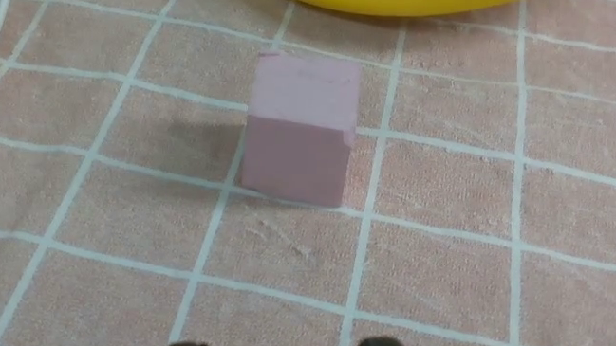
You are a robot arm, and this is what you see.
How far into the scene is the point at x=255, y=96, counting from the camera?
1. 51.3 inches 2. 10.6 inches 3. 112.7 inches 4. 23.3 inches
2. 10.6 inches
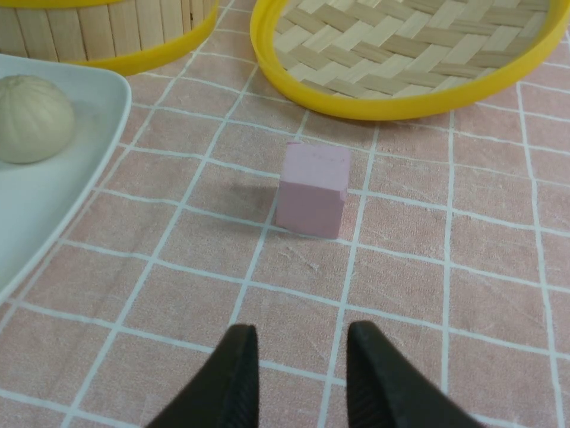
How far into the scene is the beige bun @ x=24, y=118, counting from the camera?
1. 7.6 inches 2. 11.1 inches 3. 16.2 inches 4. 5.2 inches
2. 11.1 inches
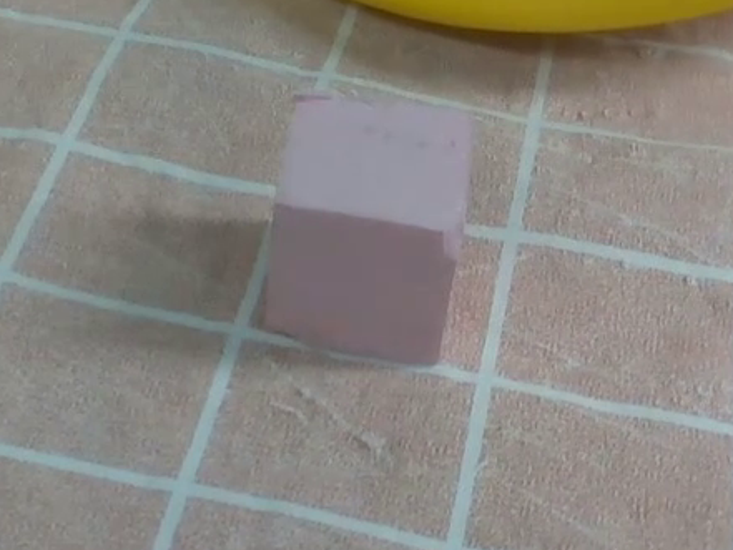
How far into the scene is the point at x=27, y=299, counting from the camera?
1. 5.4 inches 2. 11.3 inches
2. 11.3 inches
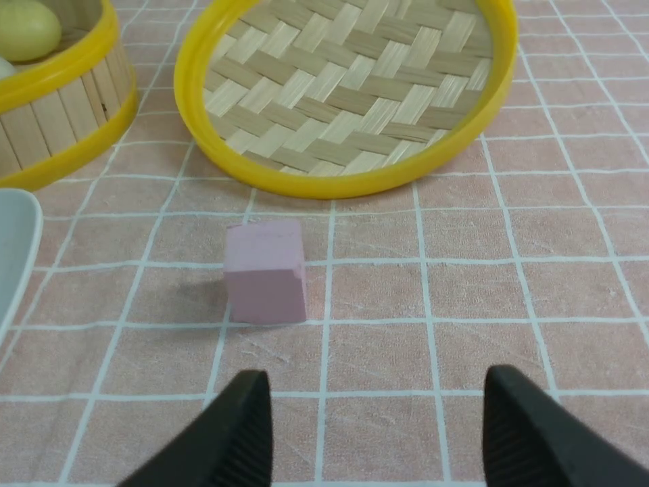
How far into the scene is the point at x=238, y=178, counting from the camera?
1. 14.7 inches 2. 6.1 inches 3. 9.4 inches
1. 14.7 inches
